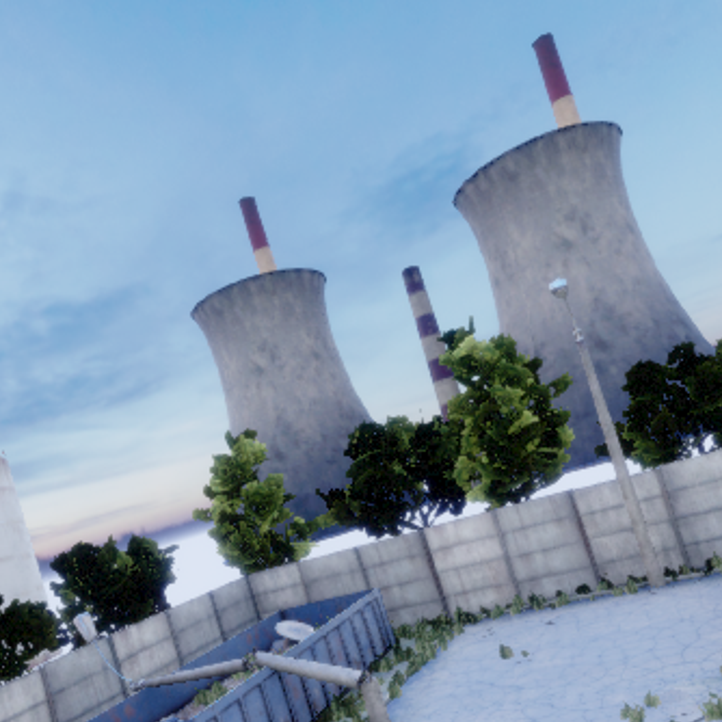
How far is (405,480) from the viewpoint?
33.4 meters

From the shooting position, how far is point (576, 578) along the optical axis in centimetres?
2460

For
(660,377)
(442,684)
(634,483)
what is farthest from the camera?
(660,377)

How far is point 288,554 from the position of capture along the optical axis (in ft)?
103

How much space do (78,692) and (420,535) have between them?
13.5 m

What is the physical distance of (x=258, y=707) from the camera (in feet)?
51.8

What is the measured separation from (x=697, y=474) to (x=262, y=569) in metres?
18.3

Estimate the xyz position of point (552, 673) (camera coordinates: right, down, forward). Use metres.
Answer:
(4.93, 8.13, 17.05)

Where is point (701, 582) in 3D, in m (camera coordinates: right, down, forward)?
(10.76, 7.16, 21.69)

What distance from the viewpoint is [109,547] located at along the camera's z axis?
2701cm

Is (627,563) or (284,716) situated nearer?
(284,716)

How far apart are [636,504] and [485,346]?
28.4 feet

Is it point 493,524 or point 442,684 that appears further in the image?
point 493,524

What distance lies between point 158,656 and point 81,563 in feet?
19.3

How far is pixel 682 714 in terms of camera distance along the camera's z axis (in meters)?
12.8

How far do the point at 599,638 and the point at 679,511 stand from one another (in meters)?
6.82

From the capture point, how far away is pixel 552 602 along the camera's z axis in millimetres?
23981

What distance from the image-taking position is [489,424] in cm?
2812

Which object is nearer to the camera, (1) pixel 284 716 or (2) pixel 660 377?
(1) pixel 284 716

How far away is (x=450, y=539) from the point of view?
26.4m

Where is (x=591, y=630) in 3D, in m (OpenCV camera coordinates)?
(6.80, 8.07, 19.84)

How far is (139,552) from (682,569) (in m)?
20.7

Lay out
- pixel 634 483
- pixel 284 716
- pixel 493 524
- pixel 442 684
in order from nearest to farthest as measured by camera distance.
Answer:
pixel 284 716
pixel 442 684
pixel 634 483
pixel 493 524
